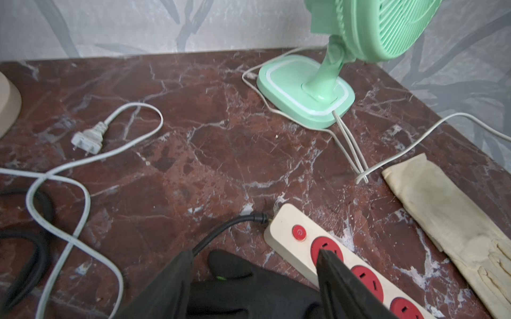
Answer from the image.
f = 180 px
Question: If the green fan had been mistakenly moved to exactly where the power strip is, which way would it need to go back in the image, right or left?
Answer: Right

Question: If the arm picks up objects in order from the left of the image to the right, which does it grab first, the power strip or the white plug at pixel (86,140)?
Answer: The white plug

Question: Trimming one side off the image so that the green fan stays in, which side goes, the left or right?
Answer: Left

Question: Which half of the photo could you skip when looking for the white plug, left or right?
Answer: Right

